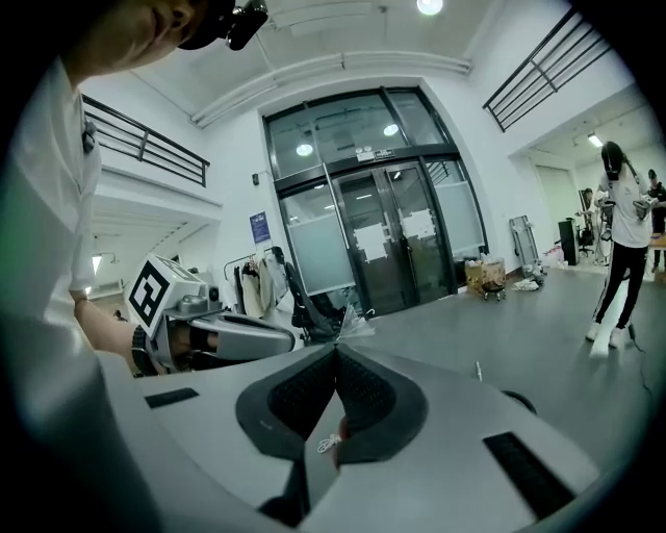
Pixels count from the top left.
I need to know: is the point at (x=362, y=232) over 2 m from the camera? Yes
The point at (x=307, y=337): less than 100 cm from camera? No
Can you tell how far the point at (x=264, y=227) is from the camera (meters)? 2.256 m
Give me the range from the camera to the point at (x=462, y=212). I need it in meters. 2.293 m
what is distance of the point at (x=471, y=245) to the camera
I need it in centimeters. 231.2 cm
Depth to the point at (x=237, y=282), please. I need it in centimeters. 200.6 cm
